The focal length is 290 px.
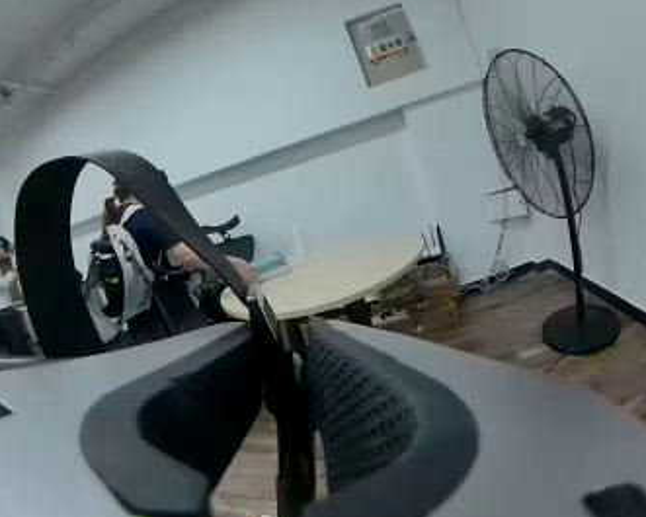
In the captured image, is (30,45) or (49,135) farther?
(49,135)

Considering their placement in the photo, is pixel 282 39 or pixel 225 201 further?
pixel 225 201

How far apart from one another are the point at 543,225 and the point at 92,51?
443.5 centimetres

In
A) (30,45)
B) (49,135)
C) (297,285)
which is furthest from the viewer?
(49,135)

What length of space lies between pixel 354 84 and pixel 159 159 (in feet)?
5.965

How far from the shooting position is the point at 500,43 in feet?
4.952

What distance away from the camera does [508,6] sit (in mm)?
1242

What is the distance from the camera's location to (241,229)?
244.7 cm

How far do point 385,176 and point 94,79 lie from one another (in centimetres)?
305.9

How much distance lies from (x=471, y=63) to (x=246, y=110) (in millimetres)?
1777

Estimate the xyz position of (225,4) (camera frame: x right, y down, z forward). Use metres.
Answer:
(-0.799, -2.117, 1.828)

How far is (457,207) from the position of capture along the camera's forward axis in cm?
216.5

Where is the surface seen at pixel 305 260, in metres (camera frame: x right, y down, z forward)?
(-0.090, 0.012, 1.569)

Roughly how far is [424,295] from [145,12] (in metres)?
3.425

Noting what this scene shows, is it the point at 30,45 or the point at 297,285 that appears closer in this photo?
the point at 297,285

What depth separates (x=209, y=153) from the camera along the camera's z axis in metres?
2.234

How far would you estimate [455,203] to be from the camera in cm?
215.8

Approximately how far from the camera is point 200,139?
7.235 feet

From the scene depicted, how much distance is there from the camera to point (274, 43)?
1.908m

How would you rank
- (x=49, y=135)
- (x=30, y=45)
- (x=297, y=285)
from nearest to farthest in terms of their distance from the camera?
(x=297, y=285) → (x=30, y=45) → (x=49, y=135)

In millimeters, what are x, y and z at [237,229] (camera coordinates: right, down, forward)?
(-721, -230, 2449)

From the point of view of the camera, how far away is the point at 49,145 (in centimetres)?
243.3

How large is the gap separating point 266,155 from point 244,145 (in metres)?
0.194
